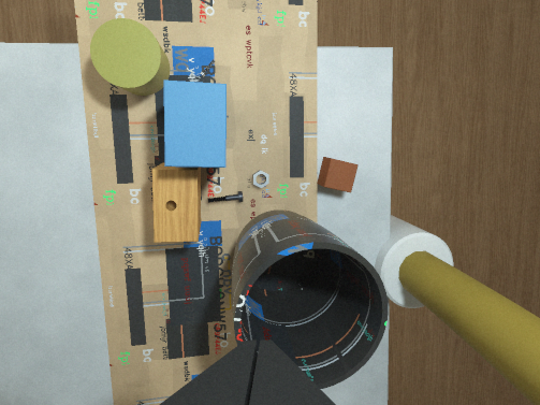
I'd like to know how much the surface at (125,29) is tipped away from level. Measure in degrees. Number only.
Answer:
0
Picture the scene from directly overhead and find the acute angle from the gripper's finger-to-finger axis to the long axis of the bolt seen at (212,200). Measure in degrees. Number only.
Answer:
4
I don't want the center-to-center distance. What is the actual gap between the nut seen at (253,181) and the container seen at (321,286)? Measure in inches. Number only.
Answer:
1.0
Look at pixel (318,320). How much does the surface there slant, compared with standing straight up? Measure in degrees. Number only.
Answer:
3
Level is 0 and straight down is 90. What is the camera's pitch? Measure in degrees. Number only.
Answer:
77
